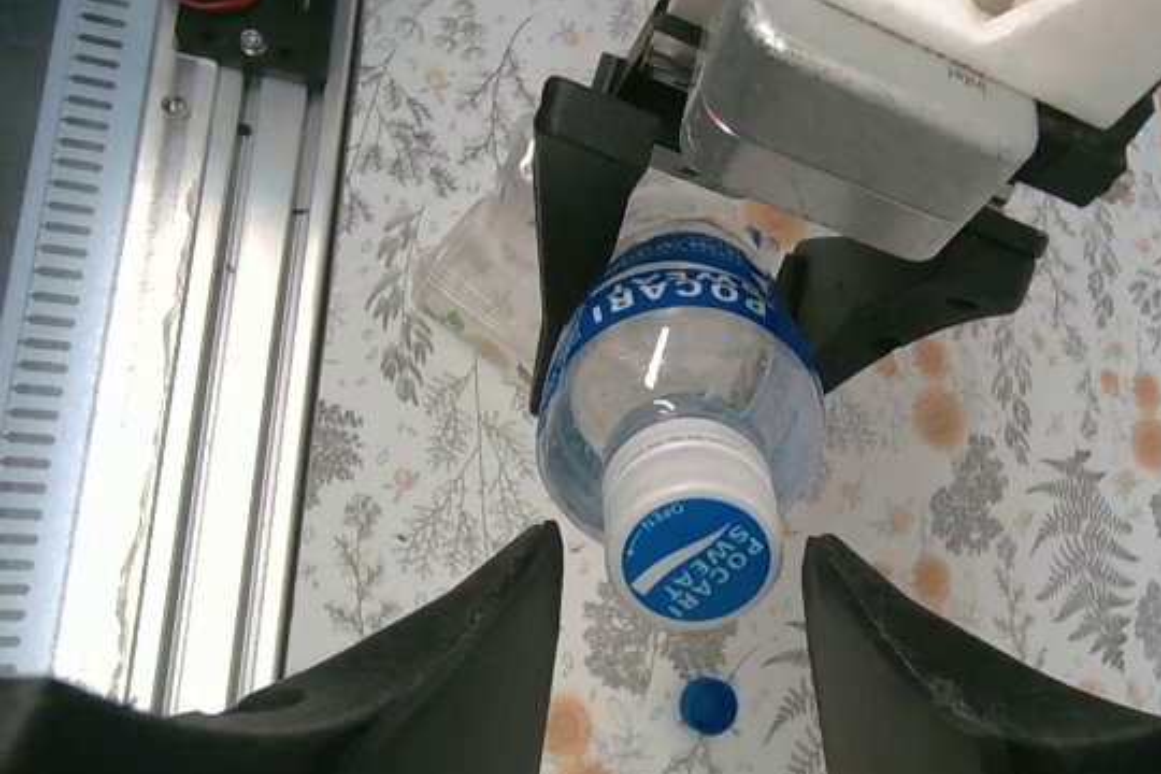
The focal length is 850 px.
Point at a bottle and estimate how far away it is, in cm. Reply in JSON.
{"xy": [680, 403], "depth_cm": 15.7}
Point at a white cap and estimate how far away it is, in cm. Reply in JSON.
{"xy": [691, 508], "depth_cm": 13.6}
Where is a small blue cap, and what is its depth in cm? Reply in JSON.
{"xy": [710, 704], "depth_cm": 46.9}
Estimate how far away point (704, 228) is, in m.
0.207
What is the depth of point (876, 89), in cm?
10.1
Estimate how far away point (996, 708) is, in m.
0.073
